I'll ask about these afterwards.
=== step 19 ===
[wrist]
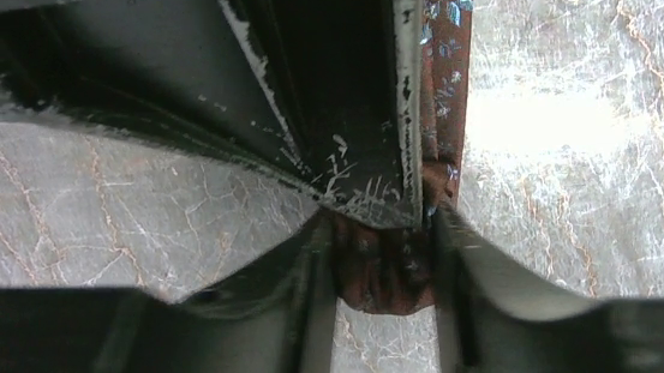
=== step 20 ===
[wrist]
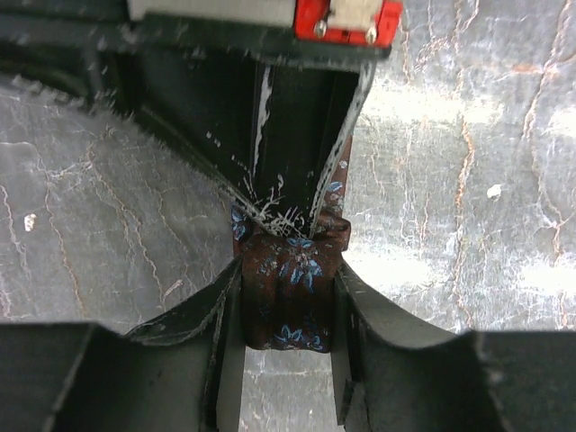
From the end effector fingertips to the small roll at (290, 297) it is 0.032 m.
